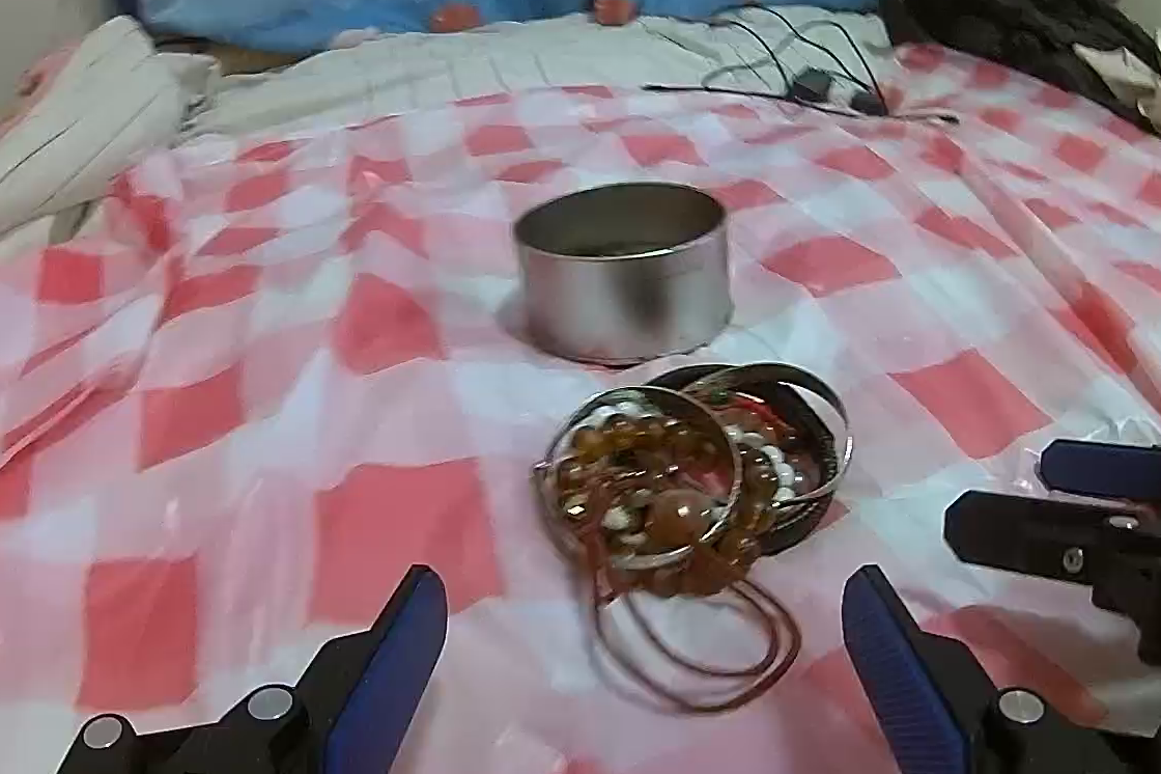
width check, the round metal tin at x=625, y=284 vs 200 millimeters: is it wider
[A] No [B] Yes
[A]
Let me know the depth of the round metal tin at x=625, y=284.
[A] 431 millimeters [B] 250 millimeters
[B]
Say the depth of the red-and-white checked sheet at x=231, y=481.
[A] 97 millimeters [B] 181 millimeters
[B]
